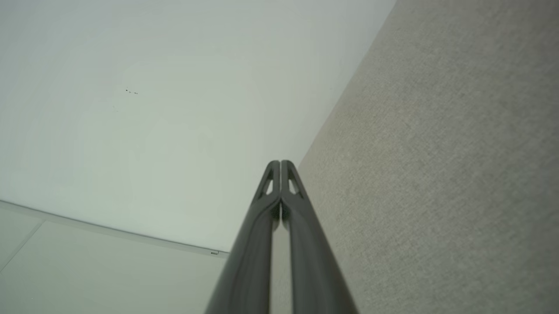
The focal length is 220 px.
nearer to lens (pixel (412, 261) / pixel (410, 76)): Pixel (412, 261).
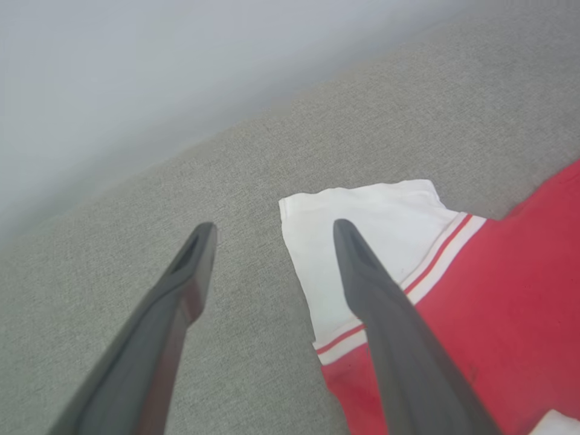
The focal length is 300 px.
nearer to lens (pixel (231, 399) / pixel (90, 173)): Pixel (231, 399).
